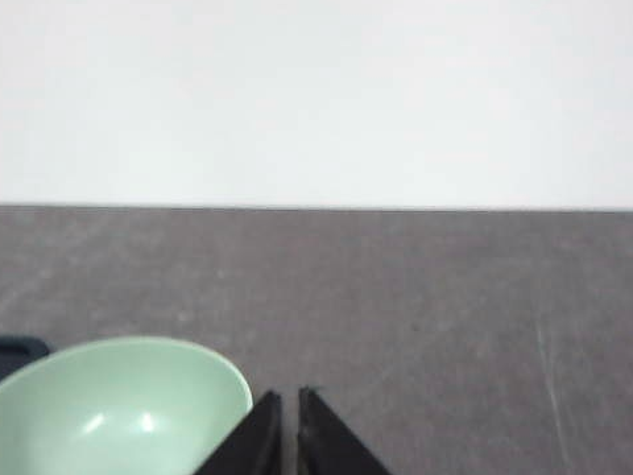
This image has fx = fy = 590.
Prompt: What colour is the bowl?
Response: Pale green

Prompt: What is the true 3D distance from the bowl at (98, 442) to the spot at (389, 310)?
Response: 10.0 inches

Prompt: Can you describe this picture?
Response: A shiny, rounded dish sits at the lower left of a dark surface with a plain pale area behind it, and the dark tips of a gripper show at the bottom edge.

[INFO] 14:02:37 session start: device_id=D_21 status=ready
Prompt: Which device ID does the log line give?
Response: D_21

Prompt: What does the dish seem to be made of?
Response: It looks like smooth, glossy plastic or ceramic.

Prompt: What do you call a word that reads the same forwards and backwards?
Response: It is called a palindrome.

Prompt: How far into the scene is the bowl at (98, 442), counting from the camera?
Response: 13.3 inches

